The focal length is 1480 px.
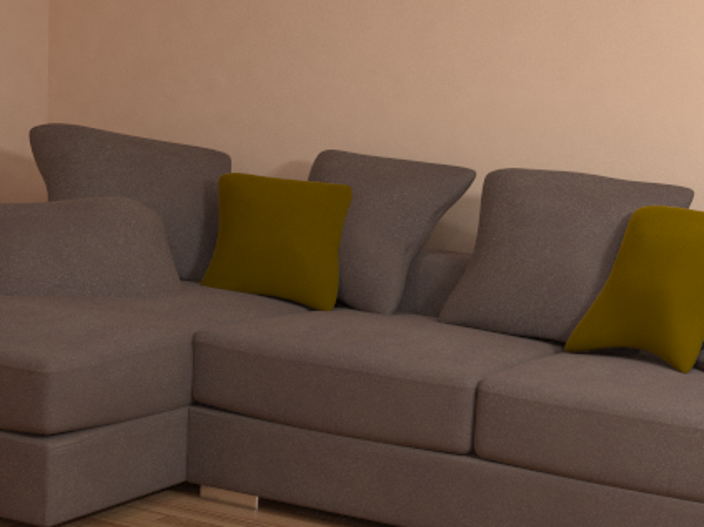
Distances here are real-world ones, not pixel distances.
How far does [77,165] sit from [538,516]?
2.39m

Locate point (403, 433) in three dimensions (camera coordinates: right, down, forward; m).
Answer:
(0.15, 0.50, 4.39)

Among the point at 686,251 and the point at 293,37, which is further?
the point at 293,37

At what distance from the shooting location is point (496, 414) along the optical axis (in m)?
4.24

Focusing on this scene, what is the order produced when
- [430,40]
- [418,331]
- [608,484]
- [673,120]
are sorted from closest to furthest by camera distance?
[608,484], [418,331], [673,120], [430,40]

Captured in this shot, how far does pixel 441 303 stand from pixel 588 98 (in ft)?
3.14

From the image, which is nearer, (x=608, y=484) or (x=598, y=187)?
(x=608, y=484)

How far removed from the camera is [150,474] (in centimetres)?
465

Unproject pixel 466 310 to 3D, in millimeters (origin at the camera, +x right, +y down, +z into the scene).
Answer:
(395, 159, 5084)

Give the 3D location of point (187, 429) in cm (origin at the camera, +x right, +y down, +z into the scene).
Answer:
(-53, 54, 480)

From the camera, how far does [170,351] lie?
4670 millimetres

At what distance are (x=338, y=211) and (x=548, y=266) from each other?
93cm

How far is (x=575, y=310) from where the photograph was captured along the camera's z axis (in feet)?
15.9

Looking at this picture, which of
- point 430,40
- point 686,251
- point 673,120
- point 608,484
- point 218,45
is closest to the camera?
point 608,484

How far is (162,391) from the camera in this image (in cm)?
465

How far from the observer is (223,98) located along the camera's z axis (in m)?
6.38

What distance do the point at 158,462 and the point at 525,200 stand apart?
1511 millimetres

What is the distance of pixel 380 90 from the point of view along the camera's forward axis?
19.7 feet

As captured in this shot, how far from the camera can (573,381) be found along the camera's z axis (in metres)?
4.23

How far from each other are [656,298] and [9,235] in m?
2.16

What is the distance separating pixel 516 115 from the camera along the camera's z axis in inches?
225

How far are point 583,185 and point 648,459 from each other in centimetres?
134

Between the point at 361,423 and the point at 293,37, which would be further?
the point at 293,37
